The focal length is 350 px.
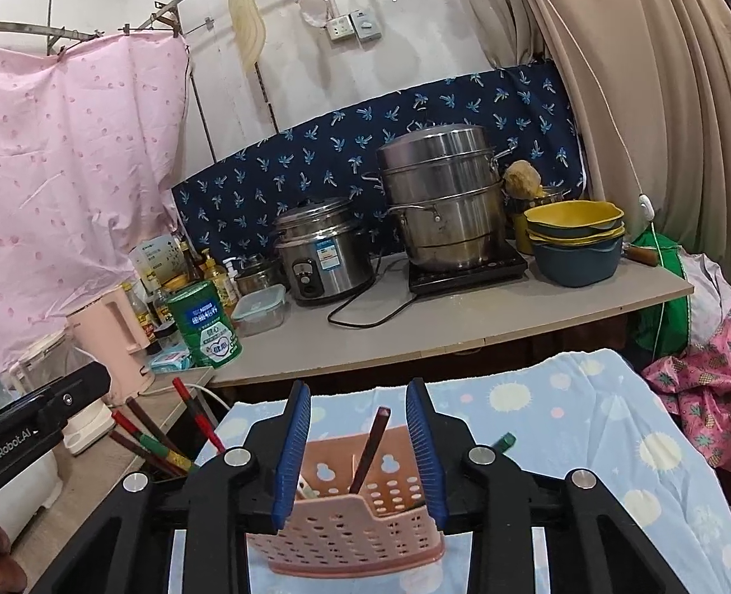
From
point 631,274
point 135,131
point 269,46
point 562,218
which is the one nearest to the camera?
point 631,274

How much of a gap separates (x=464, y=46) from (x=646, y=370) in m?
1.146

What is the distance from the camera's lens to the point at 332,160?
3.440ft

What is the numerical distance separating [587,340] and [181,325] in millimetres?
921

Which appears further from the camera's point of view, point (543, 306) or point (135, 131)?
point (135, 131)

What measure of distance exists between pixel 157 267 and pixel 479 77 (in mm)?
1236

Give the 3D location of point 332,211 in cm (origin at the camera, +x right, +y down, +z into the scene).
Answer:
(-8.4, -22.1, 87.5)

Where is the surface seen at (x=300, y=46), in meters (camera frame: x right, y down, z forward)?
(-0.227, -0.909, 1.001)

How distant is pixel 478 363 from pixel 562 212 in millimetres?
434

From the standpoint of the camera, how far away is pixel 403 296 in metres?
0.843

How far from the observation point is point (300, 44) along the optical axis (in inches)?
39.27

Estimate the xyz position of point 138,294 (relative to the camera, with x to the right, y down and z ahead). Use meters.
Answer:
(-0.739, -0.013, 0.960)

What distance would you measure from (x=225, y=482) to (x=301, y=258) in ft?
2.746

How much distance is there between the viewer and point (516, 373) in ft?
1.625

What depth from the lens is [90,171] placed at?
790 mm

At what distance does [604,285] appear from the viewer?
60.5 cm

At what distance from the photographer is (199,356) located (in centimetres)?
72.7

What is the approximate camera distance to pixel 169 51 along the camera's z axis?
3.026 feet

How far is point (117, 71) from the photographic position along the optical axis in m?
0.765

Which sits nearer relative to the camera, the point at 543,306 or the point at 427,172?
the point at 543,306

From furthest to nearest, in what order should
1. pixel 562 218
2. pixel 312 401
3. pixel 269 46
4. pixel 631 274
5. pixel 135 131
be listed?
1. pixel 269 46
2. pixel 135 131
3. pixel 562 218
4. pixel 631 274
5. pixel 312 401

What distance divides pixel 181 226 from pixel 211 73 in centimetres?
63.6

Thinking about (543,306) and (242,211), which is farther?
(242,211)
